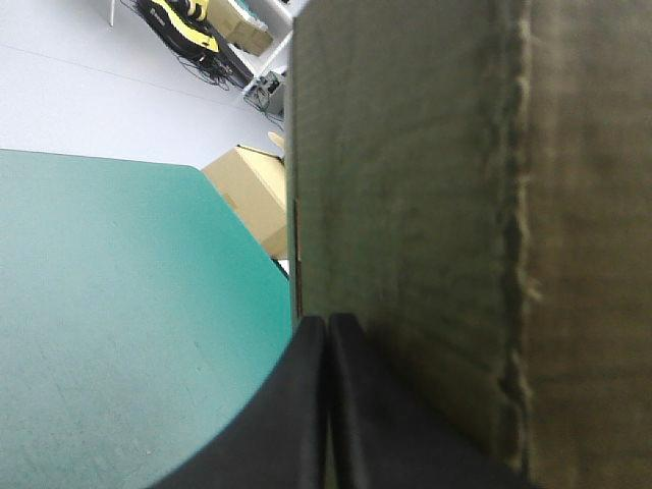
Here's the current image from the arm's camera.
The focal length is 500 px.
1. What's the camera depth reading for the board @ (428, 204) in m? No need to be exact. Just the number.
0.09
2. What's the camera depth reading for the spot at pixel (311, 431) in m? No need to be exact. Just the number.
0.07
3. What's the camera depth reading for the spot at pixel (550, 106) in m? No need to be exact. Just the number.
0.07
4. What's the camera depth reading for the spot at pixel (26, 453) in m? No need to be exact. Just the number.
0.39
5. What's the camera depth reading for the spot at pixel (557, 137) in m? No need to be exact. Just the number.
0.07
